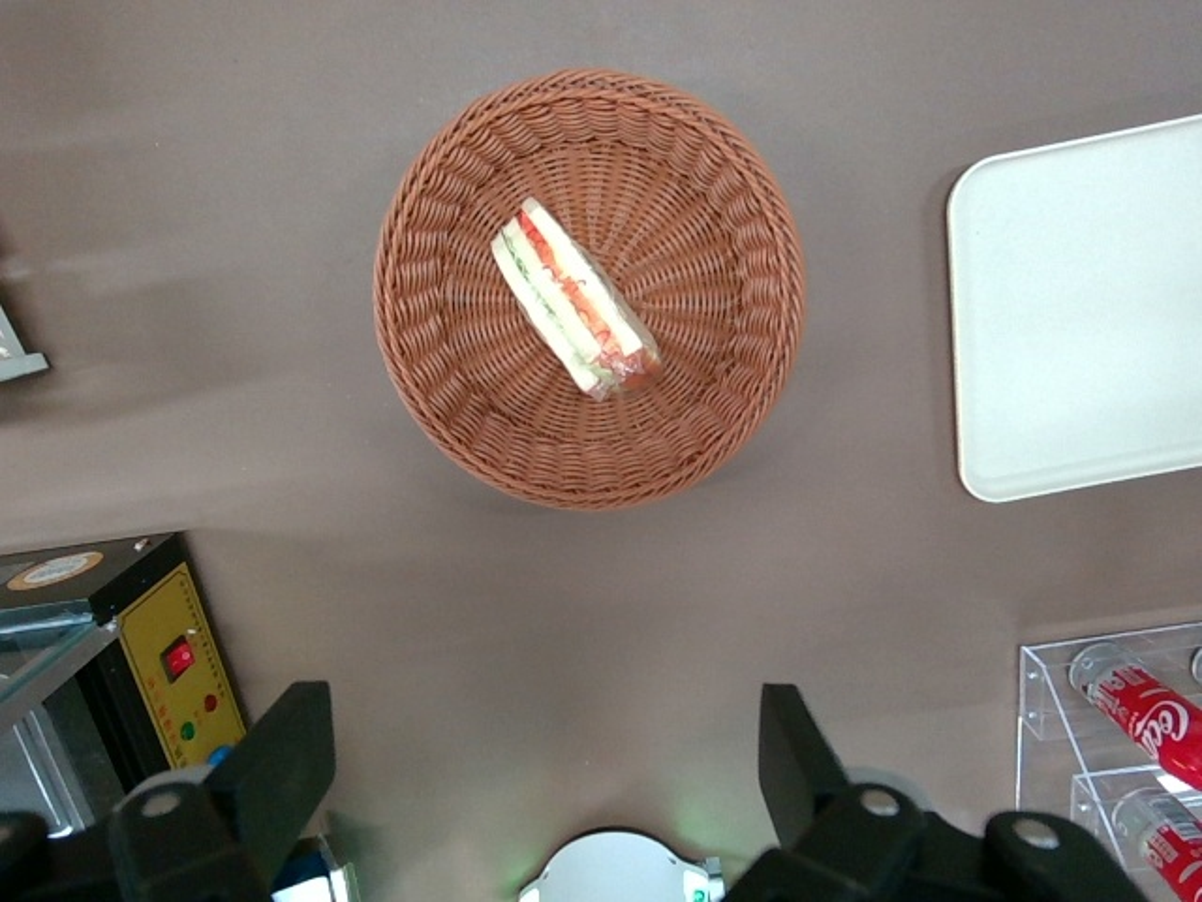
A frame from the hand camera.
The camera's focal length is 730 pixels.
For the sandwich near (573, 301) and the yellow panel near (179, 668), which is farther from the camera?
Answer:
The yellow panel sits farther back.
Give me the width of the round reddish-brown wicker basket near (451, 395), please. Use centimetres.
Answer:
I'd estimate 29.0 cm.
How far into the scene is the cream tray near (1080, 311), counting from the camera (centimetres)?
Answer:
Around 55.0 cm.
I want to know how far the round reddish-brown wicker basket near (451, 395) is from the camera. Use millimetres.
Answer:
It's about 539 mm away.
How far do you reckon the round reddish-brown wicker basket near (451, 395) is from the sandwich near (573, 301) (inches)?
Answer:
roughly 5.4 in
